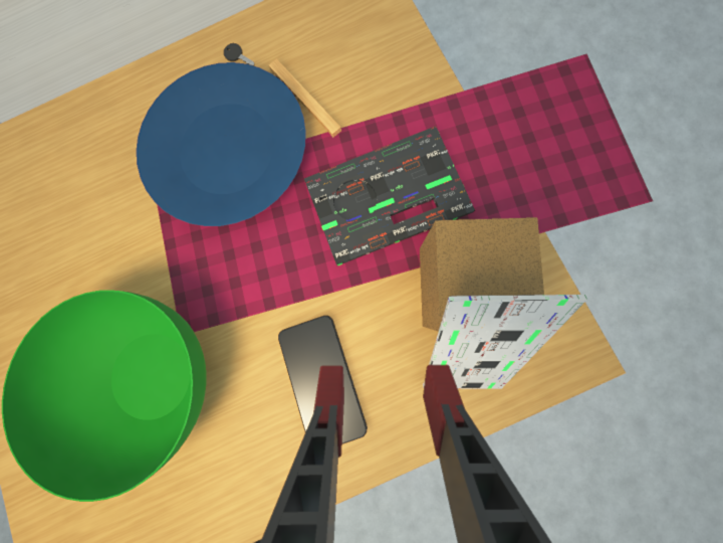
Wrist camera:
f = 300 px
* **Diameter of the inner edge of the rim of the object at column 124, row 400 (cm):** 19.7 cm
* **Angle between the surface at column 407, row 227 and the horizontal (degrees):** 0°
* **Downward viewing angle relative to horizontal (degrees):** 81°
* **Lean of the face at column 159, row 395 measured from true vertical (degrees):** 90°
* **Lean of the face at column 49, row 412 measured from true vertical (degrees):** 29°
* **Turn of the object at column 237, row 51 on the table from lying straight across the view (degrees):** 17°
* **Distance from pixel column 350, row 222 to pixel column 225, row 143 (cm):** 20.4 cm
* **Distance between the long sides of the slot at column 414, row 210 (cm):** 1.3 cm
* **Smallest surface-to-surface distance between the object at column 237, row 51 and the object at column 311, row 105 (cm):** 2.5 cm
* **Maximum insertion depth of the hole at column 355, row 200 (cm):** 0.4 cm
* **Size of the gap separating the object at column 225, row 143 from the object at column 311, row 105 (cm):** 1.4 cm
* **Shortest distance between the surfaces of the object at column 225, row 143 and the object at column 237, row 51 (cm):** 2.4 cm
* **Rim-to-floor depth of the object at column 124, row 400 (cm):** 7.2 cm
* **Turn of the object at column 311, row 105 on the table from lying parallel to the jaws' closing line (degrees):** 50°
